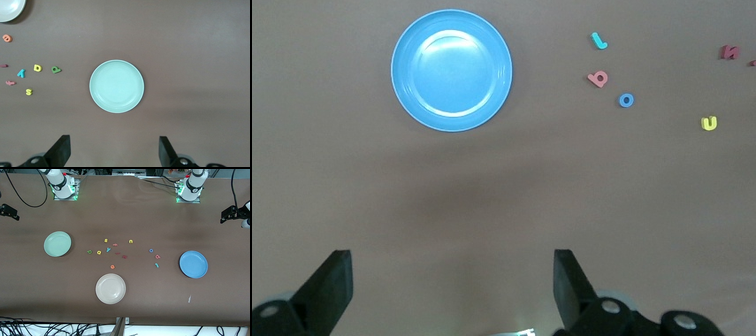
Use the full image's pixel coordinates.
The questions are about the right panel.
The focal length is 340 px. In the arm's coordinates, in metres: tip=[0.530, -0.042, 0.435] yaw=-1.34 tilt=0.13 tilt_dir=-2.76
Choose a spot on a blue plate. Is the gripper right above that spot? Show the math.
Blue plate: pixel (453, 72)
Going straight down, the gripper lands at: (464, 109)
Offset right in the image: about -0.018 m
Offset up in the image: about 0.064 m
Image right, in the arm's axes = (cos(yaw), sin(yaw)) = (cos(-1.34), sin(-1.34)) = (0.229, -0.973)
Image up, in the arm's axes = (-sin(yaw), cos(yaw)) = (0.973, 0.229)
Move = offset right * image right + offset up * image up = -0.018 * (0.229, -0.973) + 0.064 * (0.973, 0.229) = (0.058, 0.032) m
New position = tip + move = (0.530, -0.042) + (0.058, 0.032) = (0.588, -0.010) m
Length of the move = sqrt(0.058^2 + 0.032^2) = 0.066 m
Lined up (within 0.02 m)? 0.066 >= 0.02, so no
